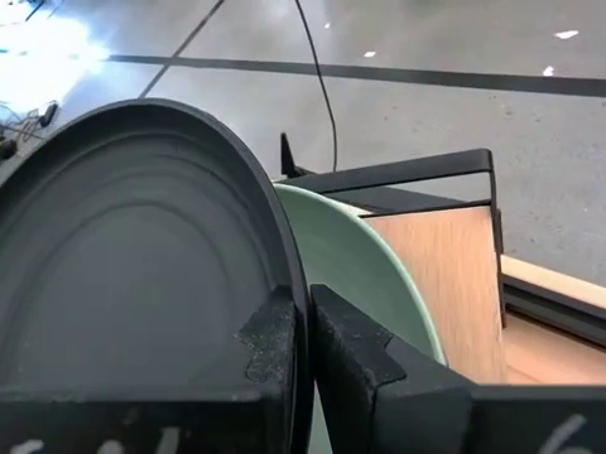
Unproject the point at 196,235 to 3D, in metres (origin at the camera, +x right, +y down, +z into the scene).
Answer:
(-0.038, 0.003, 0.144)

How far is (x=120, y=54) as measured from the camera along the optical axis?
310.1cm

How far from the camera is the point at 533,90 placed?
4.665 ft

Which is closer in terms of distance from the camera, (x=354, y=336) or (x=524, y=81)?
(x=354, y=336)

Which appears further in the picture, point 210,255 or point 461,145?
point 461,145

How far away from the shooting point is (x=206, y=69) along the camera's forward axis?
2.41 meters

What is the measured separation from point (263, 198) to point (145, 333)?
69 millimetres

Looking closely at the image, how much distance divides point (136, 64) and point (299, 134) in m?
1.81

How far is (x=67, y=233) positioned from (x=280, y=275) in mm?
105

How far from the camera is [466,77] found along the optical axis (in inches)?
61.60

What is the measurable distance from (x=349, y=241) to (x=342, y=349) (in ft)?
0.28

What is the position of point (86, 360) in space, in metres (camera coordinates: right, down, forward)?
(-0.082, 0.050, 0.147)

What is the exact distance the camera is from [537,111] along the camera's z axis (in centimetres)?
137.1

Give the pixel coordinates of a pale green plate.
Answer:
(362, 284)

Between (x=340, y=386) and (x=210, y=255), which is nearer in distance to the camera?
(x=340, y=386)

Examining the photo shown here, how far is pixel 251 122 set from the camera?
1.96 meters

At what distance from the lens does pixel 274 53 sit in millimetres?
2204

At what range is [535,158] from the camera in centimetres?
129.0
